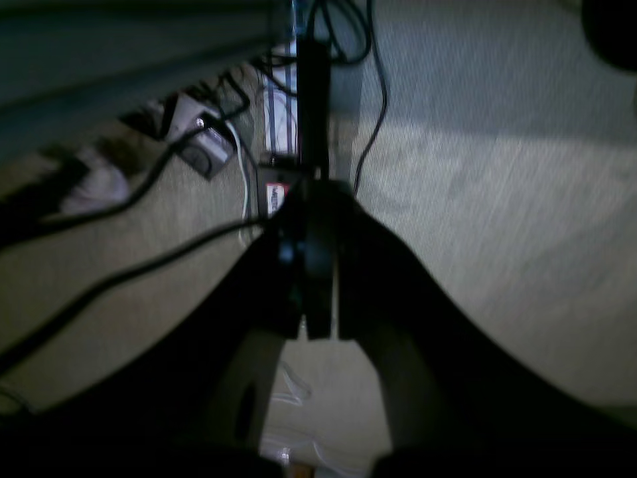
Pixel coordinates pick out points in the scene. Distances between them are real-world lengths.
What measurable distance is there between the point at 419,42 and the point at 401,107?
3.2 cm

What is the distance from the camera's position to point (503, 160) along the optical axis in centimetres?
20.4

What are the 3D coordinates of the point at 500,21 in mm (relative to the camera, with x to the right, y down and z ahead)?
(86, -102, 168)

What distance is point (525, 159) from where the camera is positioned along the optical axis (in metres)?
0.20

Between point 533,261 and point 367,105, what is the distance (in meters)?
0.15

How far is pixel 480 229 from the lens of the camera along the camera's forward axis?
0.23 m

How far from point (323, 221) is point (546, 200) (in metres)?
0.18

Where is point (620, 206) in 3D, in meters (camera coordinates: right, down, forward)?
(0.177, -0.019, 0.208)

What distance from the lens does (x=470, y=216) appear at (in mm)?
227

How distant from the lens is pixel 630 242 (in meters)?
0.22

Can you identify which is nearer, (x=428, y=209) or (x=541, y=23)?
(x=541, y=23)

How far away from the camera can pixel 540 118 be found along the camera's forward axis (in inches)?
7.45

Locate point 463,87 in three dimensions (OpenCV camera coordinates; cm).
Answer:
(7.5, -7.8, 18.7)

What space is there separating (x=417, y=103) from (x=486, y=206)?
78 millimetres

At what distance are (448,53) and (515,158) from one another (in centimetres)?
7.0

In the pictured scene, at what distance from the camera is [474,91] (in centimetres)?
18.7

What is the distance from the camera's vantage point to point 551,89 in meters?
0.18

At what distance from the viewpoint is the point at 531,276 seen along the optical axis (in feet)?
0.80

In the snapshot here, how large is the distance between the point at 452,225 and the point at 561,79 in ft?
0.31
